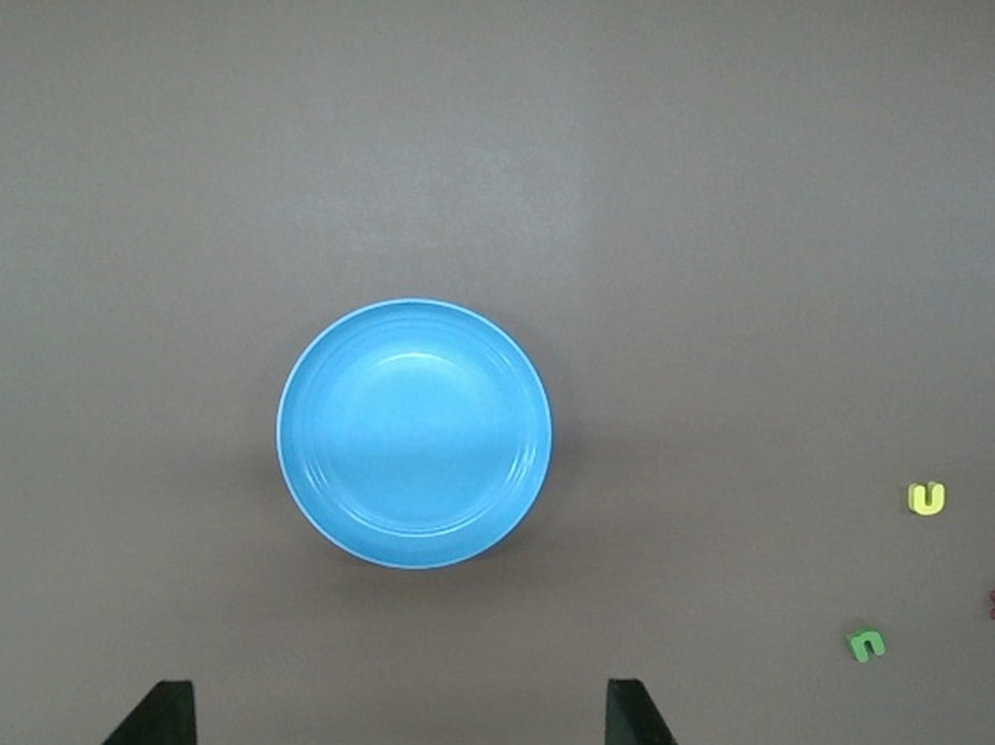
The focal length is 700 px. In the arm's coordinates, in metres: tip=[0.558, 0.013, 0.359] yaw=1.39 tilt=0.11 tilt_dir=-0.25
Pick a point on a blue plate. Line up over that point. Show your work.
Blue plate: pixel (415, 437)
Where the gripper would land: (437, 419)
Error right in the image ~ -0.016 m
Error up in the image ~ -0.013 m
Image right, in the arm's axes = (cos(yaw), sin(yaw)) = (cos(1.39), sin(1.39)) = (0.180, 0.984)
Image up, in the arm's axes = (-sin(yaw), cos(yaw)) = (-0.984, 0.180)
Move = error right * image right + error up * image up = -0.016 * (0.180, 0.984) + (-0.013) * (-0.984, 0.180) = (0.010, -0.018) m
Goal = tip + move = (0.558, 0.013) + (0.010, -0.018) = (0.568, -0.005) m
Distance to move = sqrt(0.010**2 + (-0.018)**2) = 0.021 m
Lined up already (within 0.02 m)? 0.021 >= 0.02, so no
